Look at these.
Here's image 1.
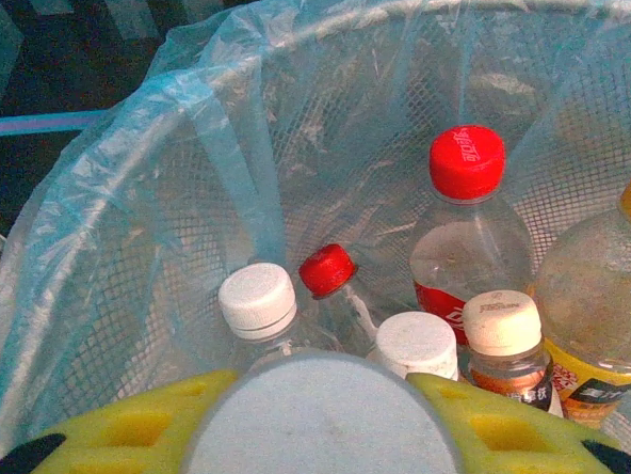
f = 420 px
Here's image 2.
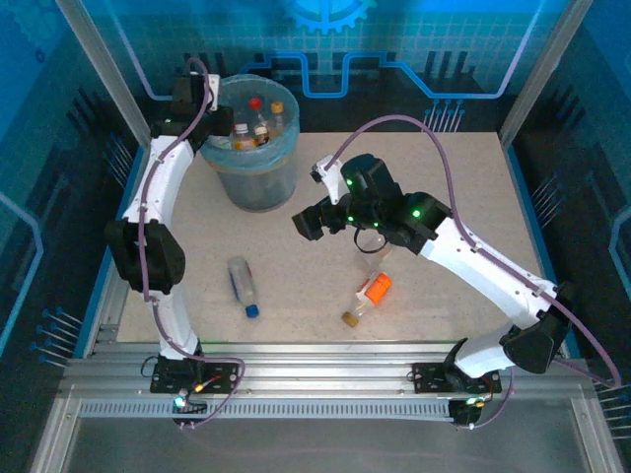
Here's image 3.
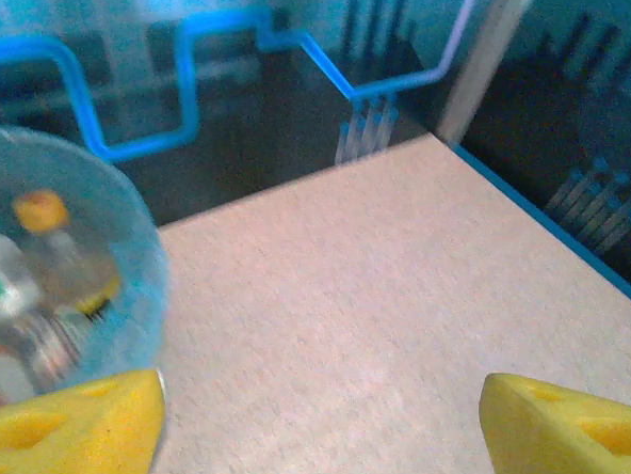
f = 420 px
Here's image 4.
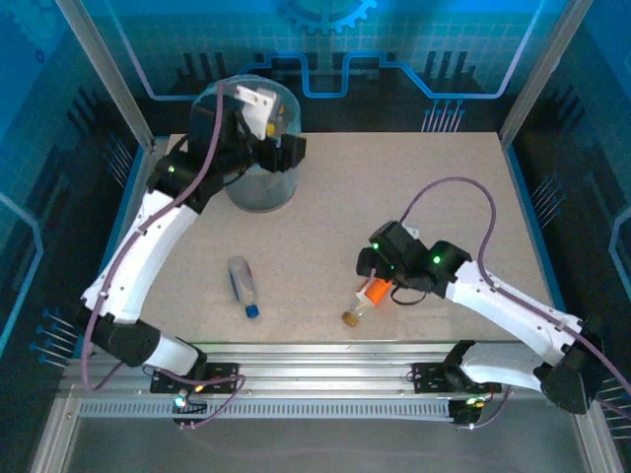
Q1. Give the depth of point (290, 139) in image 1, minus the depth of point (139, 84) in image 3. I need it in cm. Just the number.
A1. -29.7

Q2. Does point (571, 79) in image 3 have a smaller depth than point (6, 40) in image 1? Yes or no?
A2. no

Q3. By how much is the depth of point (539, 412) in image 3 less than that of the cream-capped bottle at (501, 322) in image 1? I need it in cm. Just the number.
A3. 10.4

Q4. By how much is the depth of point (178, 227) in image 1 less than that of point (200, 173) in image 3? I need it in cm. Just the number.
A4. 46.0

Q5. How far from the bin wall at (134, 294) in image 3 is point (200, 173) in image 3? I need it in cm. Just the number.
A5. 38.9

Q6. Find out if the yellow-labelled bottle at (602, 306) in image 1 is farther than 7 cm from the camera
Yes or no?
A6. yes

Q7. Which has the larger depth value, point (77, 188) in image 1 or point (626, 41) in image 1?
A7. point (626, 41) in image 1

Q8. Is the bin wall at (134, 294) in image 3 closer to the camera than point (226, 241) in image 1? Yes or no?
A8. no

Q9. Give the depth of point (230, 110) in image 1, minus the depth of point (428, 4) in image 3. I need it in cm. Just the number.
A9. -48.8

